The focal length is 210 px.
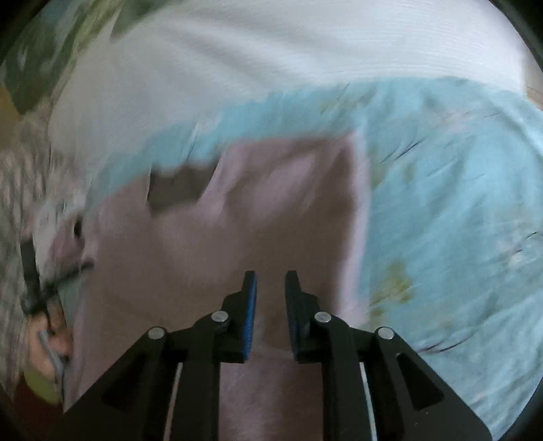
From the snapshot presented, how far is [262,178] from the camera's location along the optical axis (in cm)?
20.9

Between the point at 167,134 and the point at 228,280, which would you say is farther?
the point at 167,134

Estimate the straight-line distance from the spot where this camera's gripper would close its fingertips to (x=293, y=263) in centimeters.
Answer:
3.2

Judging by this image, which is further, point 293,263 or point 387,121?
point 387,121

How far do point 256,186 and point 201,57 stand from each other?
0.935 feet

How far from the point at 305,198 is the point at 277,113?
0.182 meters

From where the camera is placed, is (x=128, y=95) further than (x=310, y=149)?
Yes

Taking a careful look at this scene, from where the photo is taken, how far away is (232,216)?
0.206 metres

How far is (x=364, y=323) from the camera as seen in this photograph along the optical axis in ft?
0.366

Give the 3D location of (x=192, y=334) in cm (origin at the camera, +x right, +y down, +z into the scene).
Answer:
(-2.8, 4.1, 6.6)

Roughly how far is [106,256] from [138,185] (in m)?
0.144

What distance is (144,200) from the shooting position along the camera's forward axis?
0.999ft

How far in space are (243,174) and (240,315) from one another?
0.574ft

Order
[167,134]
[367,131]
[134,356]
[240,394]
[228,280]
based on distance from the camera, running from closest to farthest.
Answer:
[134,356] < [240,394] < [228,280] < [367,131] < [167,134]

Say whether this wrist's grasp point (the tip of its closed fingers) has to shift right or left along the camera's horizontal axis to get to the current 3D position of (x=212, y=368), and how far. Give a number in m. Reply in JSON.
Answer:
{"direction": "left", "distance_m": 0.018}

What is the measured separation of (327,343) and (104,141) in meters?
0.648

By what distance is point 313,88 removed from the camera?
0.288m

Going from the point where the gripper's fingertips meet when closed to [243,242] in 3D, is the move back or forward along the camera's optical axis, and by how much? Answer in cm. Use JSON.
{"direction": "forward", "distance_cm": 5.6}

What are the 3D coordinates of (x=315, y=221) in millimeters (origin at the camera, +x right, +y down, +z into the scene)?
(37, -2, 164)

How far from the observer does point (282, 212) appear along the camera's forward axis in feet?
0.595

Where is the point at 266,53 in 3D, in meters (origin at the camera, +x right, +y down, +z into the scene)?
(-0.003, -0.287, 0.265)

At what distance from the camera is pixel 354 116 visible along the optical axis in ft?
0.705

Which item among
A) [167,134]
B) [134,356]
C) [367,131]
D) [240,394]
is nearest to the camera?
[134,356]

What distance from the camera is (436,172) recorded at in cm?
13.6

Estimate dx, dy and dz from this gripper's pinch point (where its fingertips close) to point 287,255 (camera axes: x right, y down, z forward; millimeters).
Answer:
(13, -12, 31)

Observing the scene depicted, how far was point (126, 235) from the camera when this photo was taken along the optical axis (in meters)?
0.281

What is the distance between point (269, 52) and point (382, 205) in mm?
309
